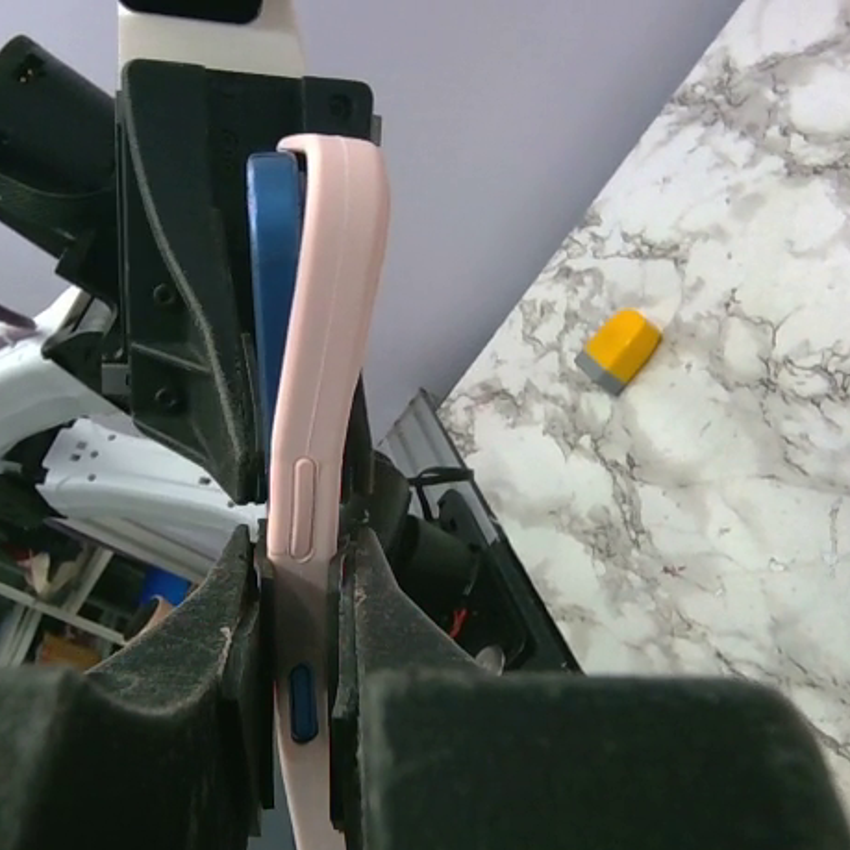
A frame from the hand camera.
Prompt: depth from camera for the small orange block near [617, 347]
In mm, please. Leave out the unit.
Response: 487

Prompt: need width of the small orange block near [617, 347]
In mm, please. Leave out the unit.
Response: 52

